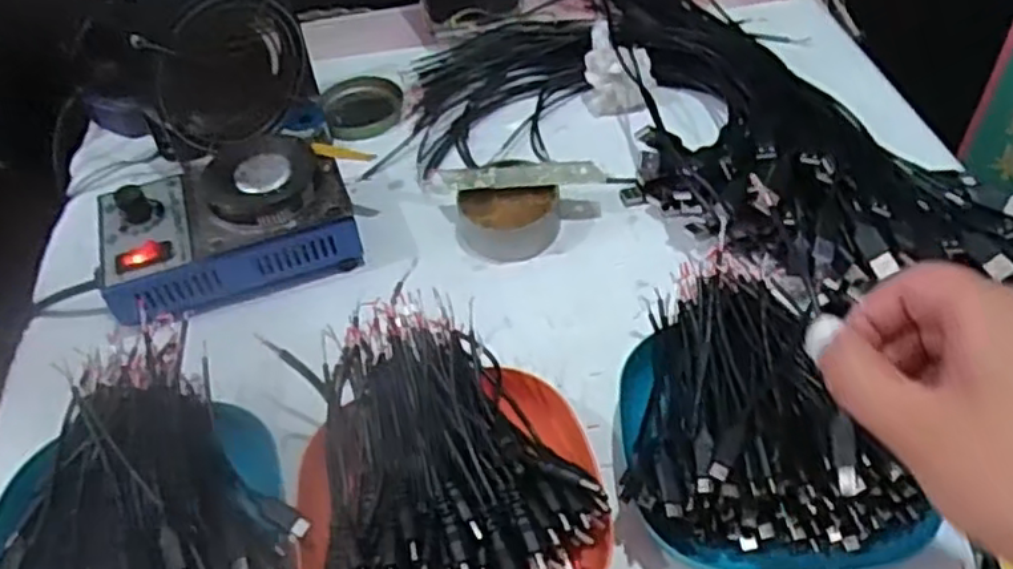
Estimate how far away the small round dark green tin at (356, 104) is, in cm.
64.2
